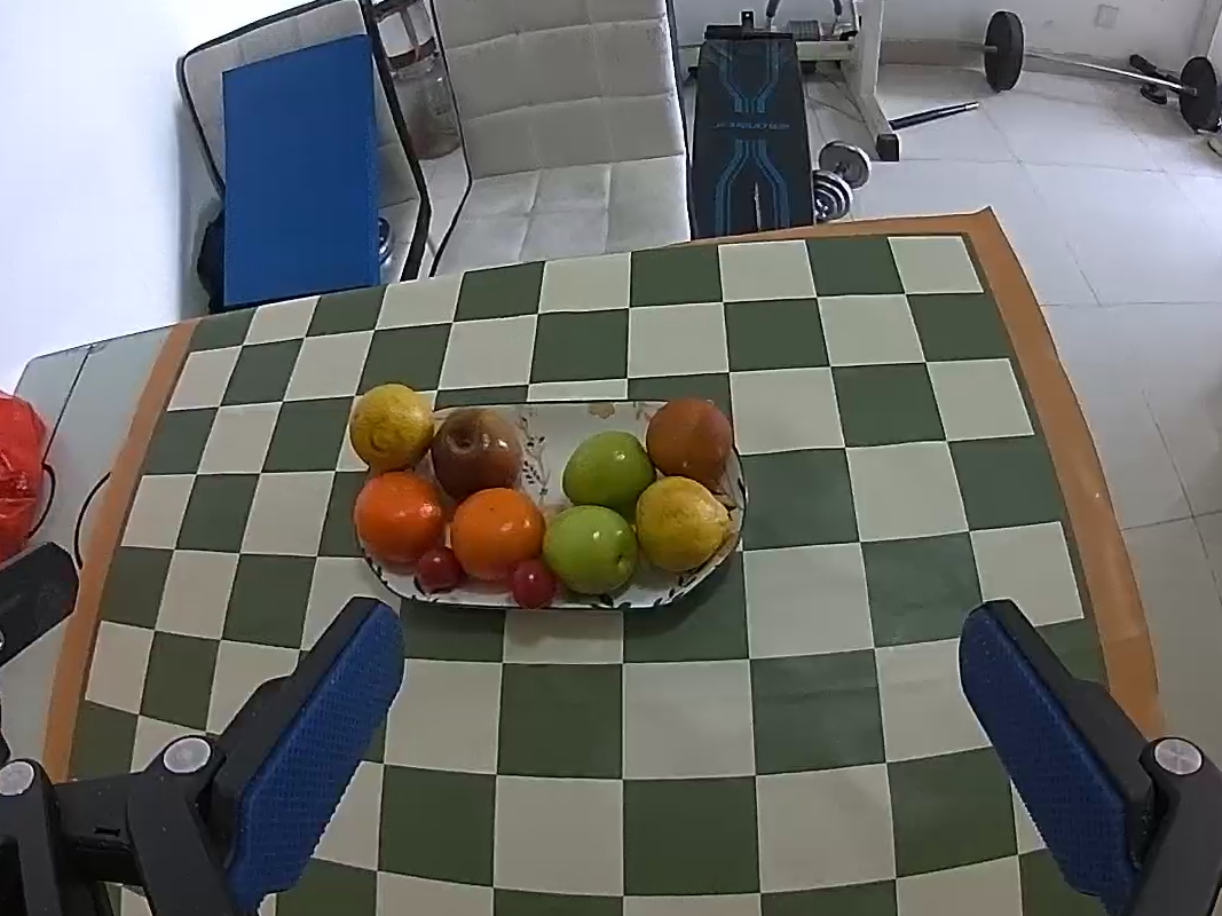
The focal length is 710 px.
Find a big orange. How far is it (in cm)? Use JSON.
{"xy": [496, 530], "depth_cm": 42.1}
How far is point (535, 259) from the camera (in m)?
1.072
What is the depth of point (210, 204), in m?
1.089
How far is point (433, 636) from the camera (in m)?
0.437
